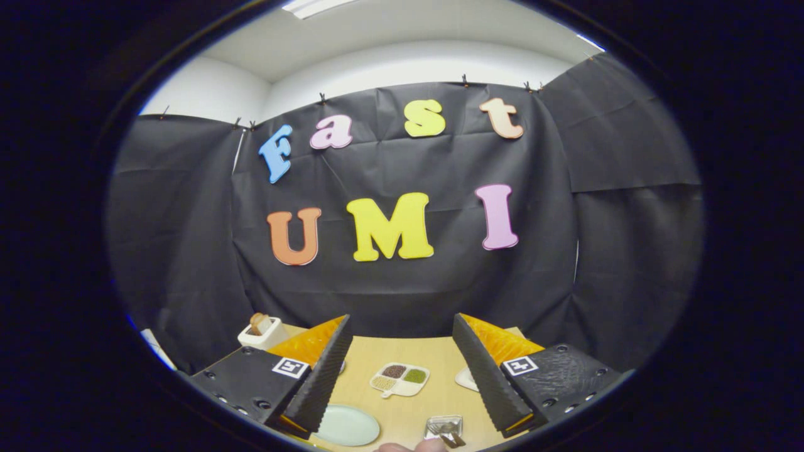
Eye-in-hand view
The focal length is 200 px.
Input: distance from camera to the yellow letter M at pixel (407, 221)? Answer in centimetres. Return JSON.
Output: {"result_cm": 82.3}
